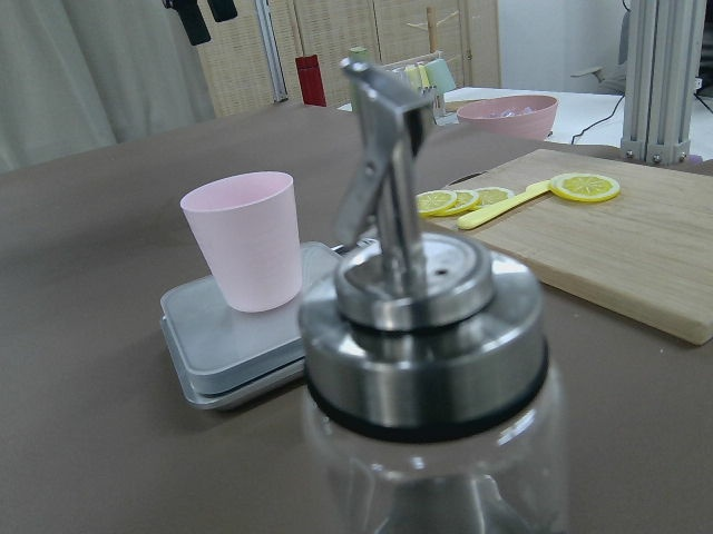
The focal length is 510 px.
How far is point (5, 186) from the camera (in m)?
1.15
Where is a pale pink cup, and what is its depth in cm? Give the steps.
Position in the image: (241, 216)
Endpoints: (200, 249), (298, 236)
Size in the image = √((298 − 200)² + (249 − 236)²) = 99 px
Physical size ≈ 6.5 cm
Depth = focal length × physical size ÷ size in the image = 510 × 6.5 ÷ 99 = 33.5 cm
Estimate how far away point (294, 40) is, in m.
2.01
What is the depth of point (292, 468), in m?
0.28
